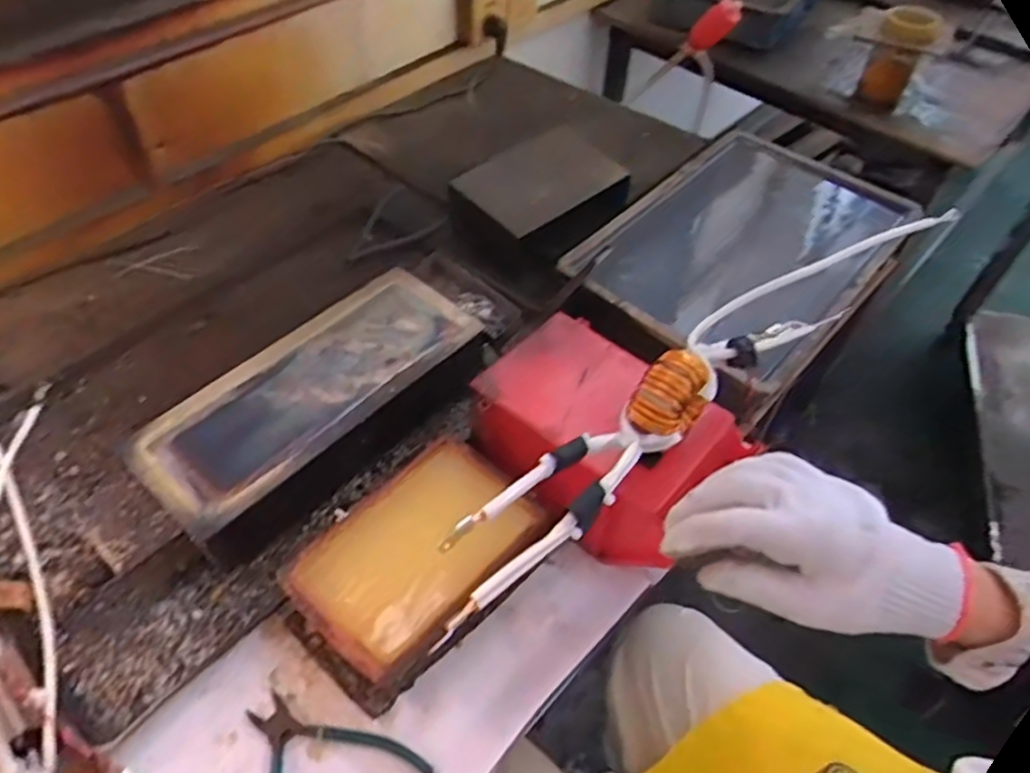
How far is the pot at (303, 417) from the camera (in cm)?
70.1
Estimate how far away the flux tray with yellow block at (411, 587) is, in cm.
59.3
